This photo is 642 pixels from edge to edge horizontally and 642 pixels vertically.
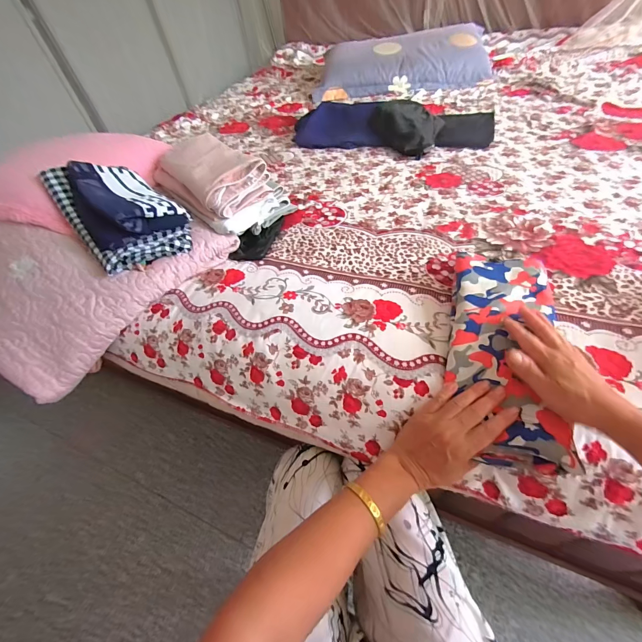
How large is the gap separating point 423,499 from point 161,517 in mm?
703

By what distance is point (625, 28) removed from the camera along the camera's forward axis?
115.1 centimetres

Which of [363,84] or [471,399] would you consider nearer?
[471,399]

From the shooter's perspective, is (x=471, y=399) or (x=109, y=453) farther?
(x=109, y=453)

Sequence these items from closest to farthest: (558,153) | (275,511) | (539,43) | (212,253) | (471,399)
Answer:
(471,399), (275,511), (212,253), (558,153), (539,43)

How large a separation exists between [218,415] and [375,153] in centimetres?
88.8

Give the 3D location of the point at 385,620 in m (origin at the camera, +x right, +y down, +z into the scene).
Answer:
(0.073, 0.340, 0.345)

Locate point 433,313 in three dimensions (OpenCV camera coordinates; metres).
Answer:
(0.172, -0.011, 0.466)

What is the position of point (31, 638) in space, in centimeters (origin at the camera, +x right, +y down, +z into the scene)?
(-61.4, 67.3, 64.5)

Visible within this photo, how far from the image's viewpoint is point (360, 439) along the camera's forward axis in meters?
0.400

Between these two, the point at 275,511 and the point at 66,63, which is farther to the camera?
the point at 66,63

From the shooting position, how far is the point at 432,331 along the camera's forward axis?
441mm

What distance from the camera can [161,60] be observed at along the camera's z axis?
5.005 feet

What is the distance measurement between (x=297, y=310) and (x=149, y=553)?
0.704 meters

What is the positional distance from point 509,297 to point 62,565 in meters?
1.110

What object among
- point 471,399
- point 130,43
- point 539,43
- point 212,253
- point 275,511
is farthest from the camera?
point 130,43

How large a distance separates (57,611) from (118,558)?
0.135m

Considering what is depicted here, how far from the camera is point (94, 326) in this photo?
499mm

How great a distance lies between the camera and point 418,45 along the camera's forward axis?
1.165 m

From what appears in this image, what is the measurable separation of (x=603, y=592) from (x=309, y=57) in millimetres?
2215

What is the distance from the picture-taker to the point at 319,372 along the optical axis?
1.391 ft

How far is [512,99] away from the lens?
102.1 centimetres

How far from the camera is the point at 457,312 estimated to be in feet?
1.414
